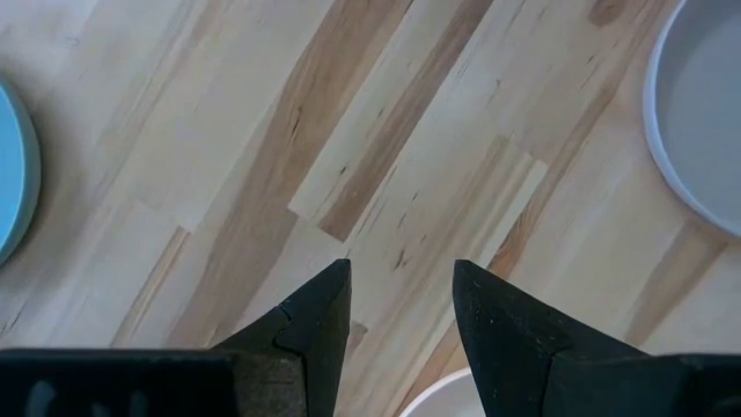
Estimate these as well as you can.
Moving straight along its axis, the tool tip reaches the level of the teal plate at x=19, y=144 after 14.7cm.
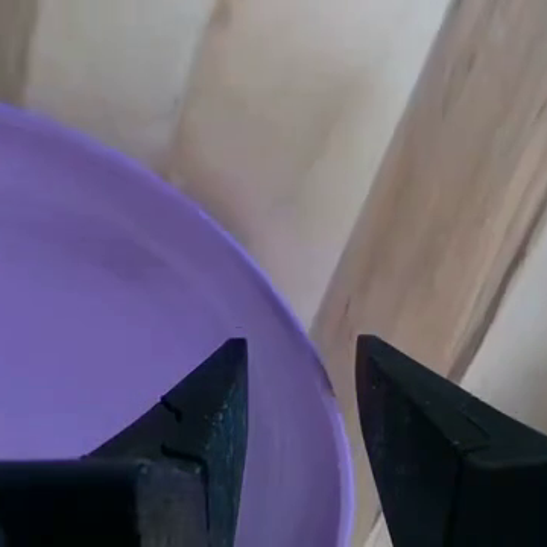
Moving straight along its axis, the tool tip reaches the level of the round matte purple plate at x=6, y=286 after 2.9cm.
